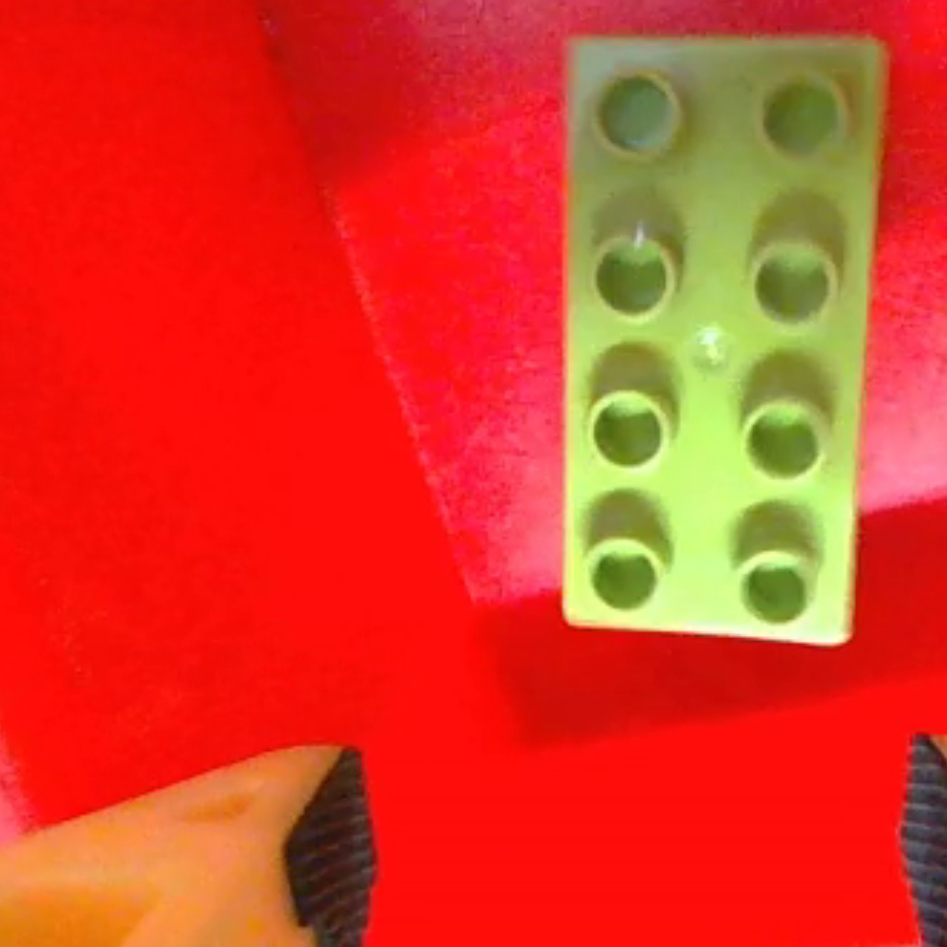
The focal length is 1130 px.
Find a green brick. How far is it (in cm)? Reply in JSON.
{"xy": [724, 153], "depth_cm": 11.2}
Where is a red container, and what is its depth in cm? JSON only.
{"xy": [139, 15], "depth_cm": 11.6}
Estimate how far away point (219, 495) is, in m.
0.11
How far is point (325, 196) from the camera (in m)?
0.15
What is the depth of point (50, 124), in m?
0.10
